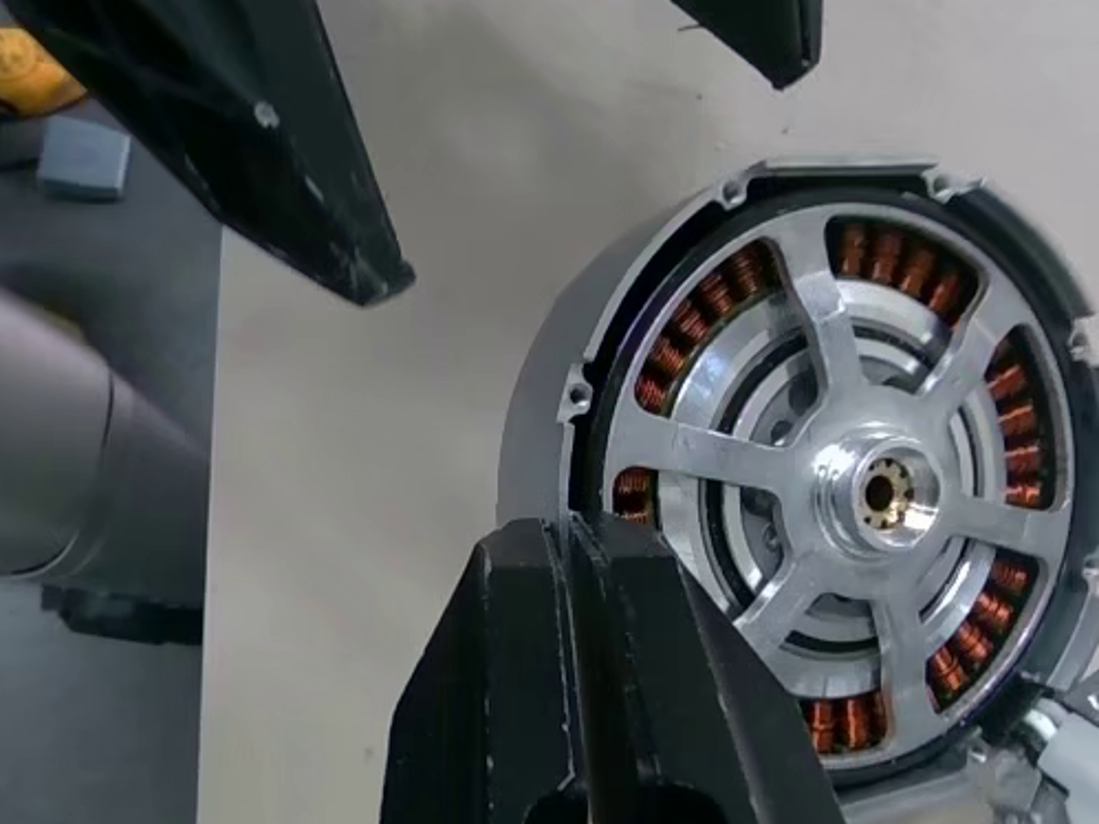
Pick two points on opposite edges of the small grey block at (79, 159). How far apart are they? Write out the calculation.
Physical size: about 8.1 cm
Edges: (42, 153), (127, 168)
Size in the image = sqrt((127 - 42)^2 + (168 - 153)^2) = 86 px
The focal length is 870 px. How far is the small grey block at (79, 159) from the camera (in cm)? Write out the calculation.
Depth = focal length * physical size / size in the image = 870 * 8.1 / 86 = 81.9 cm
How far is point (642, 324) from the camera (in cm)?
11.8
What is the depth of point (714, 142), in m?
0.20
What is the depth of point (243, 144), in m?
0.08
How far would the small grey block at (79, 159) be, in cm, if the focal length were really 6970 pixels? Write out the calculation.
Depth = focal length * physical size / size in the image = 6970 * 8.1 / 86 = 656.5 cm
